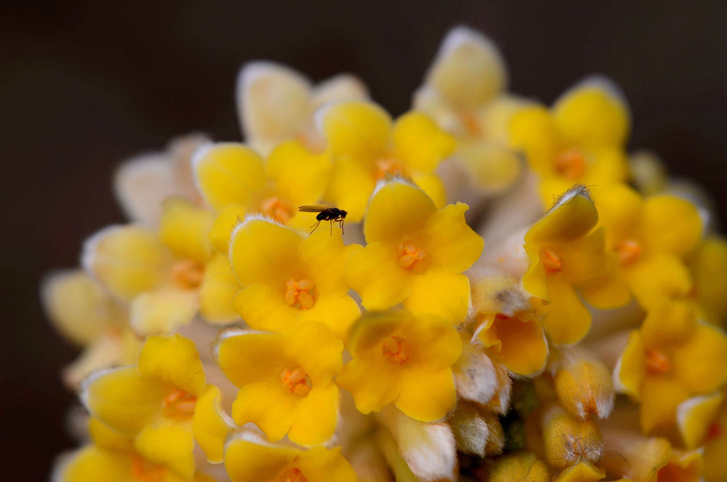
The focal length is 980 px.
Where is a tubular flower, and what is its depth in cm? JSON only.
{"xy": [473, 107], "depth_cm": 8.9}
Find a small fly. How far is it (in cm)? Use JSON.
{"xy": [325, 215], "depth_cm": 6.9}
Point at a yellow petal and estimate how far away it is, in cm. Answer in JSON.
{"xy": [126, 259], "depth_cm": 7.8}
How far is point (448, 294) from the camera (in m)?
0.07
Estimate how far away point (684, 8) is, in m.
0.10
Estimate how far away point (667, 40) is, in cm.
10.4
